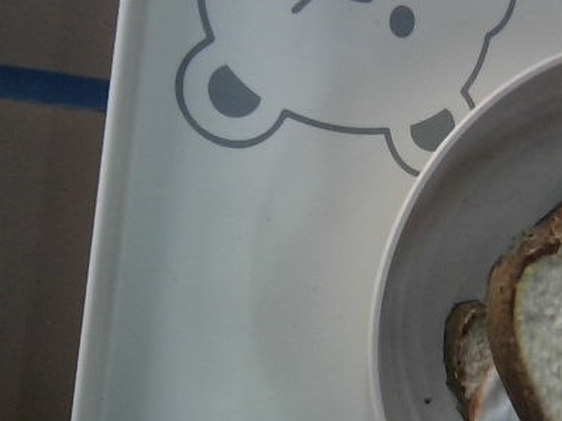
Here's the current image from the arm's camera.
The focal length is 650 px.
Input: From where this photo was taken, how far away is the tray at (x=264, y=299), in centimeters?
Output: 22 cm
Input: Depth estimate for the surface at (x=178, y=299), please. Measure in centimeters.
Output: 21 cm
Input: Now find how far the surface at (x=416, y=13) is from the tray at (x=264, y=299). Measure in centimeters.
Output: 11 cm
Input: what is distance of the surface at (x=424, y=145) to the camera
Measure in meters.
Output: 0.23 m
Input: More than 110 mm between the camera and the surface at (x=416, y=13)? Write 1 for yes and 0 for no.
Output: 1
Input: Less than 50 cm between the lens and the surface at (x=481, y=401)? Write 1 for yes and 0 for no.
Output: 1
